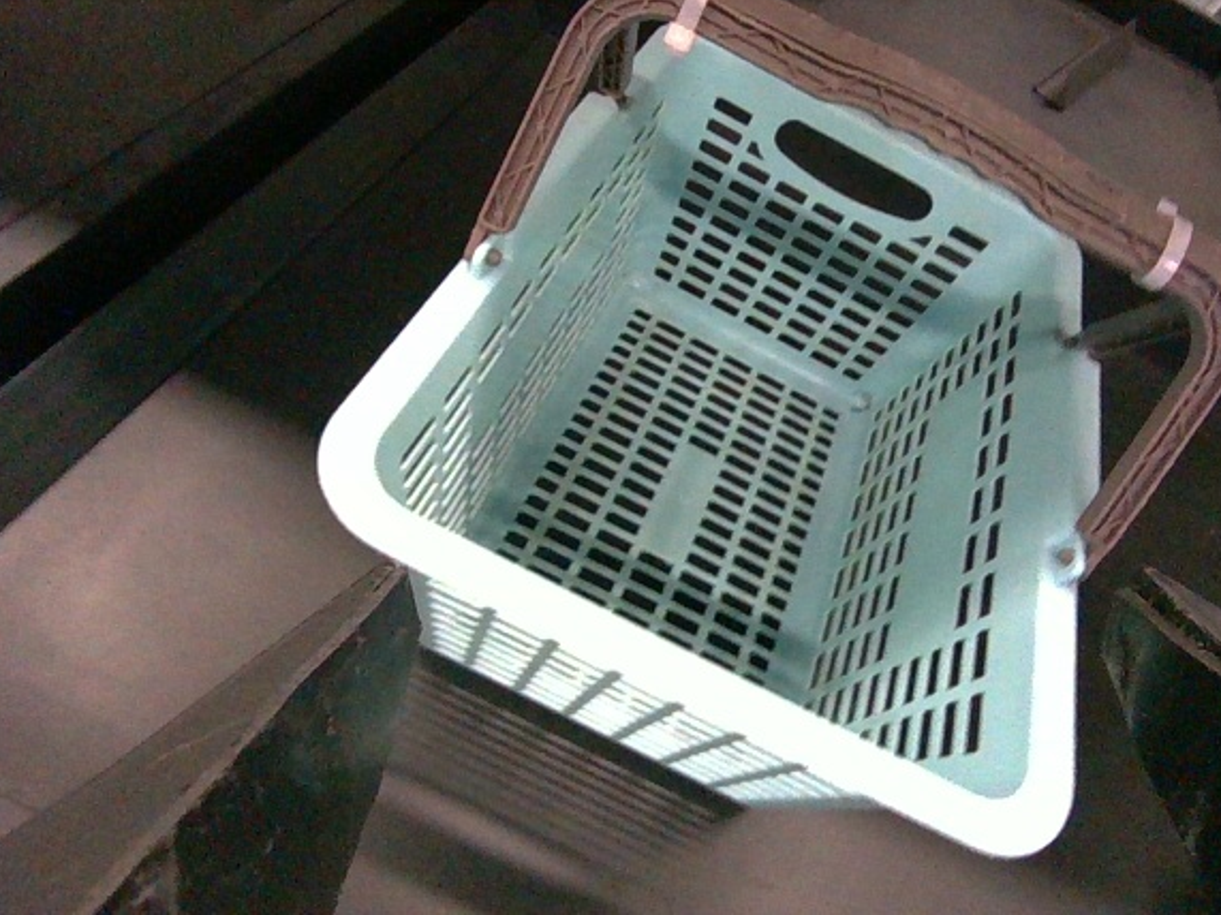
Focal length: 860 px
1. Does the basket measure wider than 20 centimeters across? Write 1 for yes and 0 for no.
1
2. Tell me the distance from the viewpoint to the basket. I need it in centimetres.
29.1
